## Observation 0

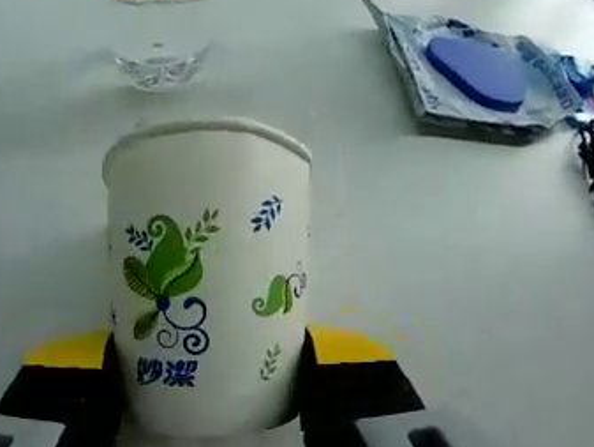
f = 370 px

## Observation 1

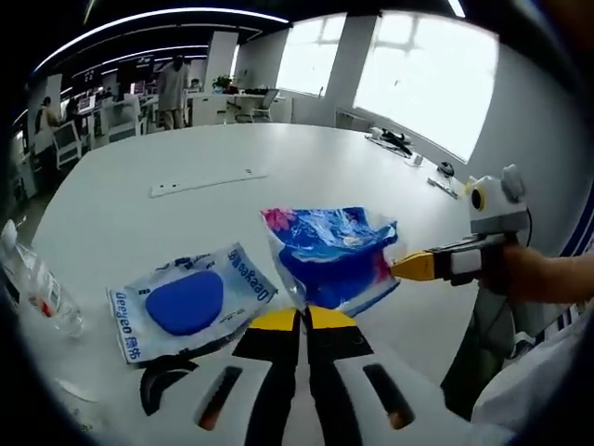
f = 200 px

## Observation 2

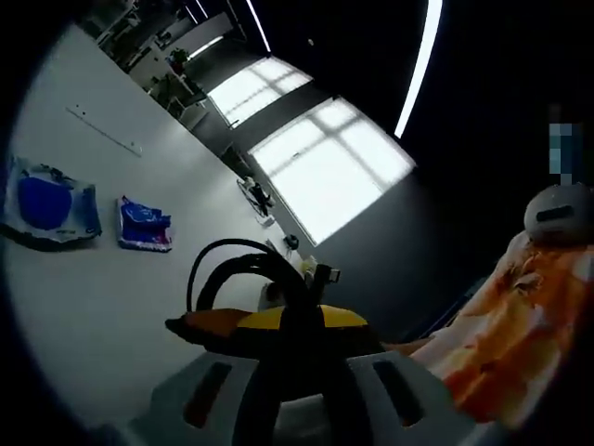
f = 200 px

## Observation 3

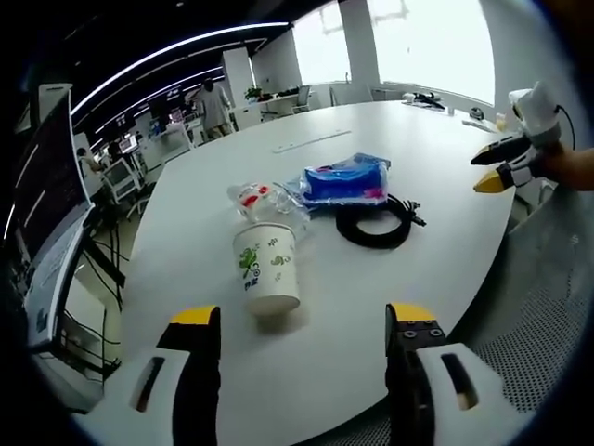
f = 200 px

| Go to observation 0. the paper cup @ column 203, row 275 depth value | 8.4 centimeters |
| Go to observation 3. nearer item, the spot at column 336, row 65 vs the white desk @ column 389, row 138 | the white desk @ column 389, row 138 |
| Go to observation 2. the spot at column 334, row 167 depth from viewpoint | 258.9 centimeters |
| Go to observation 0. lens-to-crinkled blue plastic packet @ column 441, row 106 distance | 21.9 centimeters |
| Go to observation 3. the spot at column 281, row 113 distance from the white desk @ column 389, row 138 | 337.0 centimeters |
